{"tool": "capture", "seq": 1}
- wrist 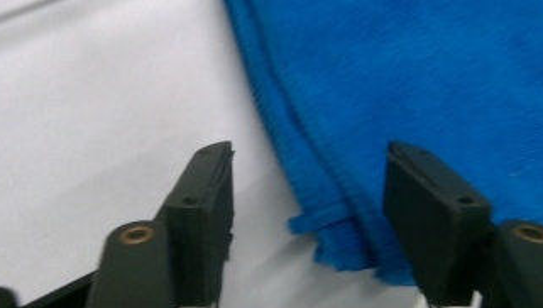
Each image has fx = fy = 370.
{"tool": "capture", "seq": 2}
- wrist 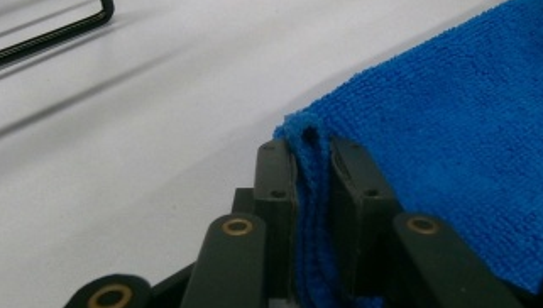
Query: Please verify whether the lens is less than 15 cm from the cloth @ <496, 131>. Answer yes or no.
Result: Yes
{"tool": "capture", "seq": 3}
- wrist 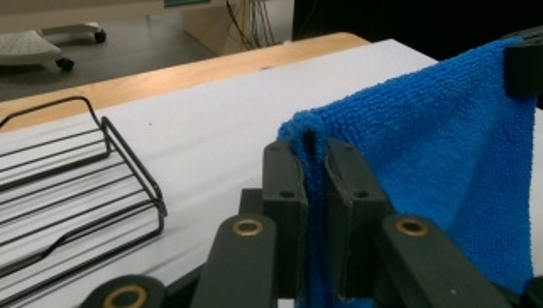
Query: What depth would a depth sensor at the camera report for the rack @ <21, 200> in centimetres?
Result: About 28.8 cm.
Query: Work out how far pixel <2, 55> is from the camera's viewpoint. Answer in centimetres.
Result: Roughly 145.4 cm.
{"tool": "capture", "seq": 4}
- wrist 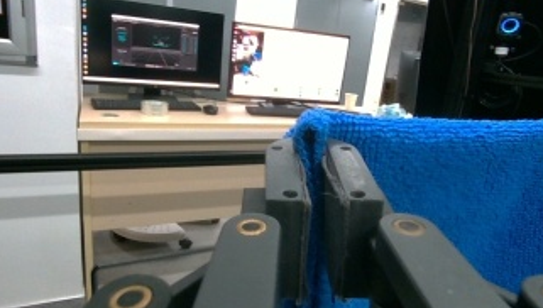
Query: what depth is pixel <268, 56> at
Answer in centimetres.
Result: Its depth is about 174.3 cm.
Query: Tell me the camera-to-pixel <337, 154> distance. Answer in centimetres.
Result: Looks like 9.0 cm.
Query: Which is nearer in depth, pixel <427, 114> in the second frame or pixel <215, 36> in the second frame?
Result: Pixel <427, 114> in the second frame is closer.
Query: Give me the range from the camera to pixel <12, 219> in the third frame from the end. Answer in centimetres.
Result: Its depth is about 10.3 cm.
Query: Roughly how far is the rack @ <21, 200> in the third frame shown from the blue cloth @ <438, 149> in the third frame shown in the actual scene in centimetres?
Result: My estimate is 30.3 cm.
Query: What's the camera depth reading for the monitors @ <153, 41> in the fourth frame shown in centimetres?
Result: Its depth is about 157.1 cm.
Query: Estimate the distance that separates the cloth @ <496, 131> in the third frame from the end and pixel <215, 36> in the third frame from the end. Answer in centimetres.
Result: Just about 10.1 cm.
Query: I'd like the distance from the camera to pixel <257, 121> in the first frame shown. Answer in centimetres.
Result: 14.5 cm, roughly.
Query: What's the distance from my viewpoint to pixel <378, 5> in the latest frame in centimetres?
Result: Roughly 460.8 cm.
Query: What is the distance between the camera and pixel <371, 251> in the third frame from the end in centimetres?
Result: Its depth is about 7.3 cm.
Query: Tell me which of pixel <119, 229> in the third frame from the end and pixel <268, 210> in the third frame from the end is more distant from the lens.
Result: Pixel <119, 229> in the third frame from the end, it's more distant.
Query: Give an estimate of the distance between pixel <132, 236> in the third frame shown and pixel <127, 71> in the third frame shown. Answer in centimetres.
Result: About 156.0 cm apart.
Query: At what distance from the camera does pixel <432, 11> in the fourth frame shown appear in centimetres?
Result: Close to 132.8 cm.
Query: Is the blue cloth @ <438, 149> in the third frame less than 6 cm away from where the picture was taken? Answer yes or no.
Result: No
